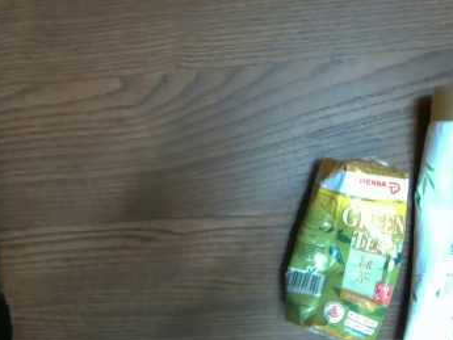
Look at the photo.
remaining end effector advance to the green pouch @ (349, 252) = 18 centimetres
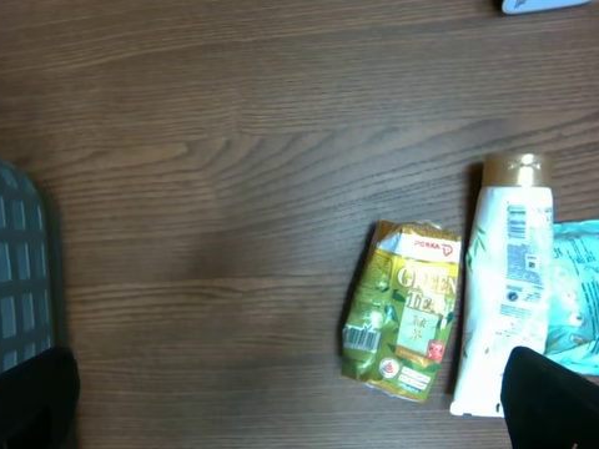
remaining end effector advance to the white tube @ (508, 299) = 18 centimetres
